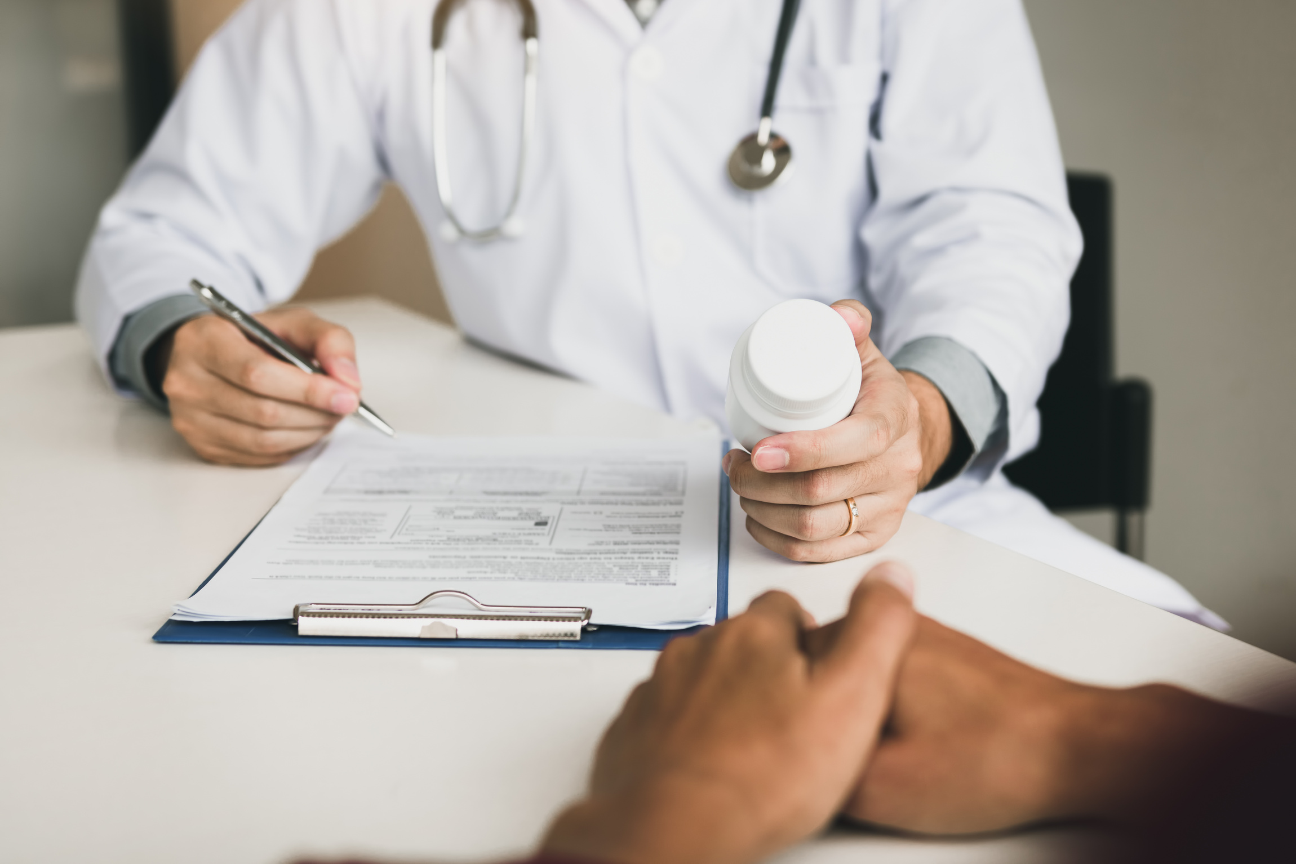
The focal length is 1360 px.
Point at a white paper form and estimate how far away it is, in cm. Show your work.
Position in the image: (486, 528)
Opposite edges: (175, 609), (715, 516)
Size in pixels = sqrt((715 - 175)^2 + (609 - 516)^2) = 548 px
Actual size ≈ 23.5 cm
Depth = focal length * actual size / size in pixels = 1360 * 23.5 / 548 = 58.3 cm
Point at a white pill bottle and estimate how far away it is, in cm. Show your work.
Position in the image: (792, 372)
Opposite edges: (733, 437), (841, 317)
Size in pixels = sqrt((841 - 733)^2 + (437 - 317)^2) = 161 px
Actual size ≈ 6.1 cm
Depth = focal length * actual size / size in pixels = 1360 * 6.1 / 161 = 51.5 cm
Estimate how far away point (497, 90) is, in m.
0.891
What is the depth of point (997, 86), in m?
0.816
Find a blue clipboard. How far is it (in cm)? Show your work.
Position in the image: (589, 636)
Opposite edges: (153, 640), (724, 597)
Size in pixels = sqrt((724 - 153)^2 + (640 - 597)^2) = 573 px
Actual size ≈ 21.2 cm
Depth = focal length * actual size / size in pixels = 1360 * 21.2 / 573 = 50.3 cm
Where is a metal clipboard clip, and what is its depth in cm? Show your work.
Position in the image: (441, 619)
Opposite edges: (293, 617), (589, 619)
Size in pixels = sqrt((589 - 293)^2 + (619 - 617)^2) = 296 px
Actual size ≈ 10.8 cm
Depth = focal length * actual size / size in pixels = 1360 * 10.8 / 296 = 49.6 cm
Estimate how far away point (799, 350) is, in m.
0.509
